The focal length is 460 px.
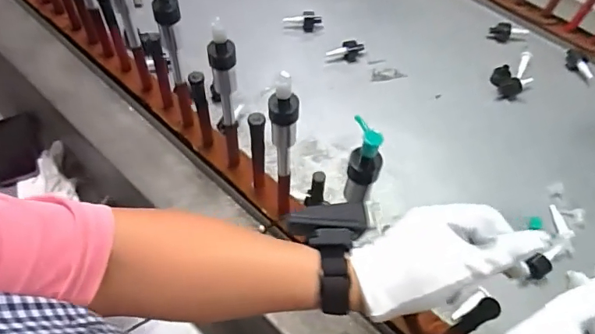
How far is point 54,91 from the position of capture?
2.484 ft

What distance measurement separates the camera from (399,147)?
757mm

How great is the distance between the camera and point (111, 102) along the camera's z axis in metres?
0.742

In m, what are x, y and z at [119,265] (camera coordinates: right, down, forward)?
(-0.138, 0.076, 0.354)

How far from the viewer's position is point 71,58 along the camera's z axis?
0.779 meters

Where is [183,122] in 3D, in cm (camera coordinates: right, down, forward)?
(-17.3, -6.7, 69.9)

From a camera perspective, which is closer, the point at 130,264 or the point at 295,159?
the point at 130,264

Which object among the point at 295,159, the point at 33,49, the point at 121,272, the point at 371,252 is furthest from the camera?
the point at 33,49

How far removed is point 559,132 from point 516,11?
276mm

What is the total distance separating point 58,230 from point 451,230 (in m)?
0.291

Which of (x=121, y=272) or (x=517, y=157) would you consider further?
(x=517, y=157)

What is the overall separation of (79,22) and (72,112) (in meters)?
0.151

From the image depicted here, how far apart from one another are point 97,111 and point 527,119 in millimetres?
695

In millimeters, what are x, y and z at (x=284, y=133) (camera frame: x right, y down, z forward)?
(-14, -35, 490)

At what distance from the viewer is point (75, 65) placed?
30.56 inches

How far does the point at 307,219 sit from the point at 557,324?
19.8 cm

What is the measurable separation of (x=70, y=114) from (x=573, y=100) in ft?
2.704

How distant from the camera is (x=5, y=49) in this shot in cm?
77.8

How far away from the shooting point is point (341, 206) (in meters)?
0.407

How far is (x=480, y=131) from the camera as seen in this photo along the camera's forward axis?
75.8 centimetres

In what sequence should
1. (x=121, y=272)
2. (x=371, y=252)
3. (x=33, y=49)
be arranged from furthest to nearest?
(x=33, y=49) → (x=371, y=252) → (x=121, y=272)

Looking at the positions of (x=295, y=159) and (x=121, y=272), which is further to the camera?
(x=295, y=159)

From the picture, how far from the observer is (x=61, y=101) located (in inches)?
29.51
